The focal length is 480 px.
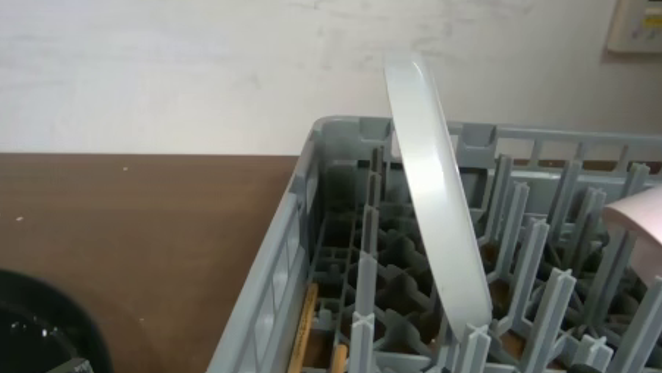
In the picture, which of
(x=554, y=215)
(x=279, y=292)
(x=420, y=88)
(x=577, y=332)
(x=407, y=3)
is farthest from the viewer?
(x=407, y=3)

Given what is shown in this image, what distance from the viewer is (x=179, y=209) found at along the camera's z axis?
50.2 cm

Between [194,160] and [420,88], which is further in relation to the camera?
[194,160]

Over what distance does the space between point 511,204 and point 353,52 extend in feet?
0.93

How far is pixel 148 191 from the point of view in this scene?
1.756ft

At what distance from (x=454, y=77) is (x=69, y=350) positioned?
0.50m

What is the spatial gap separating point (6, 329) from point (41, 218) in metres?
0.17

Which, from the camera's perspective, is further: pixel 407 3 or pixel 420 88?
pixel 407 3

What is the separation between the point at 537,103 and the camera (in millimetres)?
610

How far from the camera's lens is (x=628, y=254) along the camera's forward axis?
0.31 meters

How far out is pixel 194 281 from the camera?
392 mm

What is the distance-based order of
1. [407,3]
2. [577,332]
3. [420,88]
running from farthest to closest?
[407,3] → [577,332] → [420,88]

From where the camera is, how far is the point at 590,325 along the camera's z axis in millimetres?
332

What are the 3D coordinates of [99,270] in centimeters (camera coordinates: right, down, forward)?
(-20.0, 7.3, 40.2)

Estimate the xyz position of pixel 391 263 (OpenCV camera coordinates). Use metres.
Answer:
(0.052, 0.066, 0.408)

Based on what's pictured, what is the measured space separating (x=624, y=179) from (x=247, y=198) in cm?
36.4

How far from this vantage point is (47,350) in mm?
317

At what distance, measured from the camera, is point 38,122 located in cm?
60.7

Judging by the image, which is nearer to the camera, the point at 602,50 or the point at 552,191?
the point at 552,191

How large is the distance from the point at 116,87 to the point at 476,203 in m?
0.45

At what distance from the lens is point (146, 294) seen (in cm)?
37.7

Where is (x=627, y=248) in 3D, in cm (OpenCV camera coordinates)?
(19.1, 4.0, 30.7)

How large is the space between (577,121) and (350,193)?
0.35 meters
